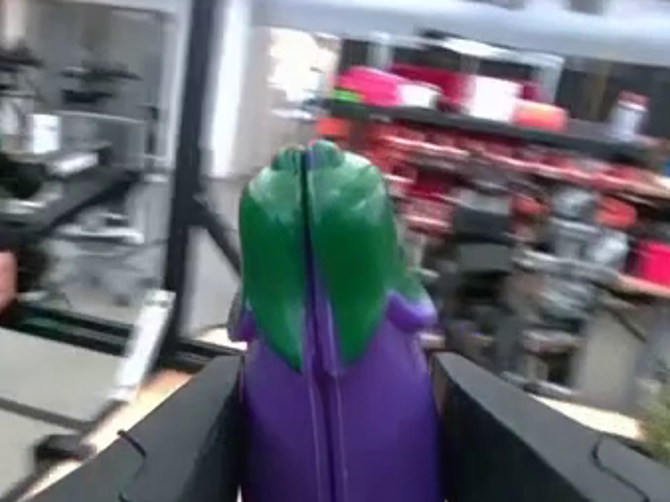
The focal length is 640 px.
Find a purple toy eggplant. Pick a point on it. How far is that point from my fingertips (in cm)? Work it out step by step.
Where the fingertips would meet: pixel (335, 380), depth ≈ 10.9 cm
Purple toy eggplant: pixel (335, 416), depth ≈ 8.2 cm
Forward = object depth - fingertip depth = 8.2 - 10.9 = -2.7 cm
Right of the fingertips ≈ -0.3 cm
Down from the fingertips ≈ 0.0 cm
Total distance = sqrt(forward^2 + right^2 + down^2) = sqrt((-2.7)^2 + (-0.3)^2 + 0.0^2) = 2.7 cm
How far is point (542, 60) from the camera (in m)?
3.79
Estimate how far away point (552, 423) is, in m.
0.08
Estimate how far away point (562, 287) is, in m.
2.11
